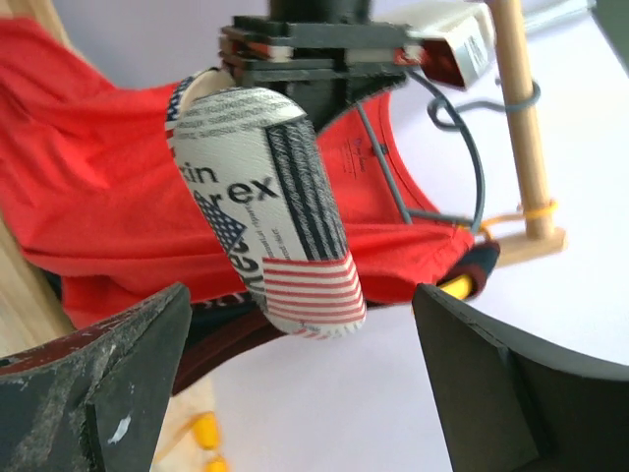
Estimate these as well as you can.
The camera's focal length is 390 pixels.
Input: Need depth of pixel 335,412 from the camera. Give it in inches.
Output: ~26.9 in.
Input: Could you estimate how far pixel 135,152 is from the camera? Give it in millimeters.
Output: ~437 mm.
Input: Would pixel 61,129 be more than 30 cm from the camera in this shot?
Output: Yes.
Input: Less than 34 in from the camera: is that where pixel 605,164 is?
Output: Yes.
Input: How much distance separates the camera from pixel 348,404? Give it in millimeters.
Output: ~682 mm.
